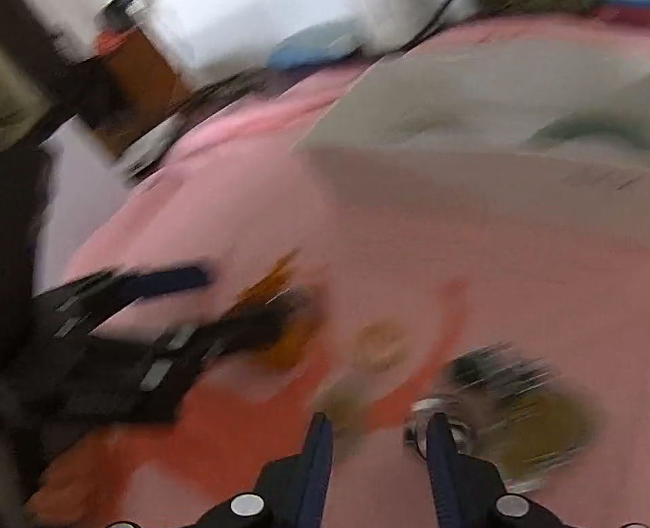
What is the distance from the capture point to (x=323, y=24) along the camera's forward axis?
0.475m

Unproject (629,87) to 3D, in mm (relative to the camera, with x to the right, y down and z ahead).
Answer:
(148, -97, 158)

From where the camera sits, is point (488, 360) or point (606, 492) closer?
point (606, 492)

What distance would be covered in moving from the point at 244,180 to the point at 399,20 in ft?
0.713

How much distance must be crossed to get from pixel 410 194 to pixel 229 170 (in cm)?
21.5

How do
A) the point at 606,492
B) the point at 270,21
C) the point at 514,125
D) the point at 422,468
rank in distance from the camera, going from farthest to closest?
the point at 270,21, the point at 514,125, the point at 422,468, the point at 606,492

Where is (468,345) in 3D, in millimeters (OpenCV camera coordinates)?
(54, 30, 149)

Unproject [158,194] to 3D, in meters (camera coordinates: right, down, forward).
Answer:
(-0.173, -0.075, 0.407)

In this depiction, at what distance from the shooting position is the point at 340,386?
16.7 centimetres

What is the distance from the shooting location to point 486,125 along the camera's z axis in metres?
0.225

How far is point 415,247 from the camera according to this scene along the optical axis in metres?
0.196

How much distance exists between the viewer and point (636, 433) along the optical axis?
0.096 meters

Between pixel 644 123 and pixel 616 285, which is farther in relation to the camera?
pixel 644 123

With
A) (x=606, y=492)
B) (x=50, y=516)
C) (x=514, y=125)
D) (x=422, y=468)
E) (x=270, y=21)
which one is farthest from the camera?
(x=270, y=21)

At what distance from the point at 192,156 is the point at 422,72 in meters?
0.271

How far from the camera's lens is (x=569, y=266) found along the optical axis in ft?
0.482

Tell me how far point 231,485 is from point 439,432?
0.110 meters

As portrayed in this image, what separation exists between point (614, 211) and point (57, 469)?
0.884ft

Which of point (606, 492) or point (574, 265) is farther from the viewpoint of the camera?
point (574, 265)

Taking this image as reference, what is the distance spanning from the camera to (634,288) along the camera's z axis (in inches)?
4.94

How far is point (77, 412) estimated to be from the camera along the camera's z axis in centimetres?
11.9

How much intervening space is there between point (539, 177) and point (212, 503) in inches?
7.60

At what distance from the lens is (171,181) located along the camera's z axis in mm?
415
